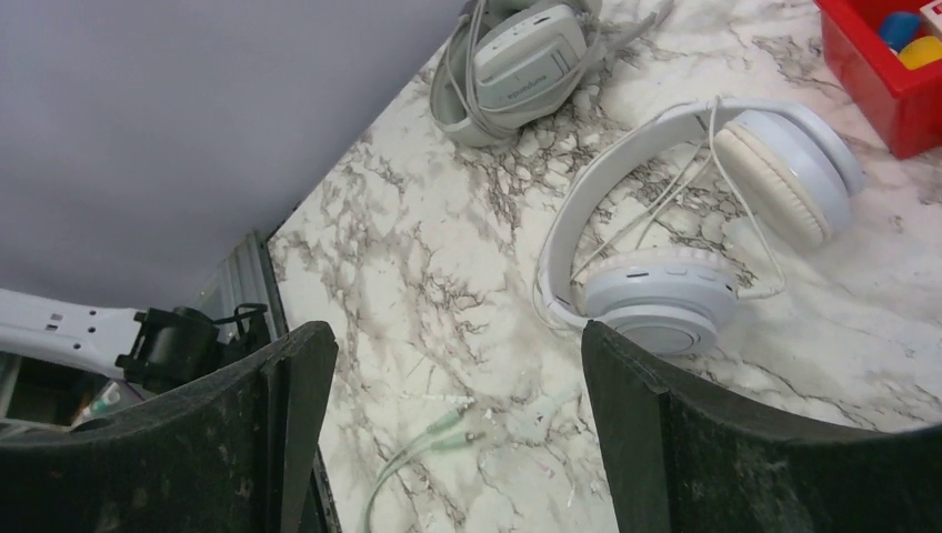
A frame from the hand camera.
If the ear cup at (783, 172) were moved farther out on its current side of the gripper, which way would it go in the image, left or right?
Answer: right
Which side edge of the frame is the ear cup farthest from: left or right?
Answer: left
